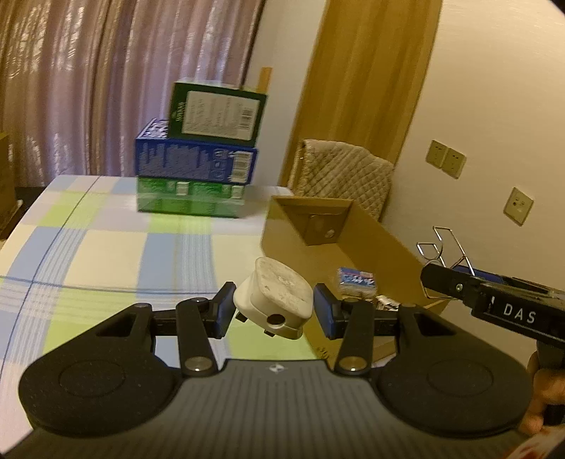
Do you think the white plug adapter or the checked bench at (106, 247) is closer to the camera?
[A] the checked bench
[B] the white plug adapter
[B]
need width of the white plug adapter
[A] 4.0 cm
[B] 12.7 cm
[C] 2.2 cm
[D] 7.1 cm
[A]
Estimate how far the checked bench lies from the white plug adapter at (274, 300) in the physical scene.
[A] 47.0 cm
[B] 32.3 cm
[A]
